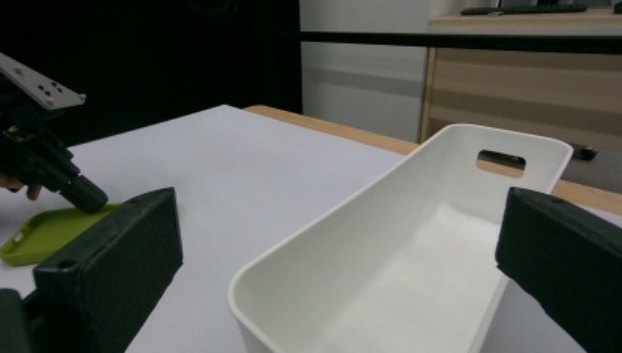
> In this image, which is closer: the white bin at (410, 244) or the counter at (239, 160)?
white bin
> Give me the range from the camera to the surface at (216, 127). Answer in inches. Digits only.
25
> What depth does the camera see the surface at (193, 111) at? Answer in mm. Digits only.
1294
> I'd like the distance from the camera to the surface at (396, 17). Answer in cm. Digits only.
136
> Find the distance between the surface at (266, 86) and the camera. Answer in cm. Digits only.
154
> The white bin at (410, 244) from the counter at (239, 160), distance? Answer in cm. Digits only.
29
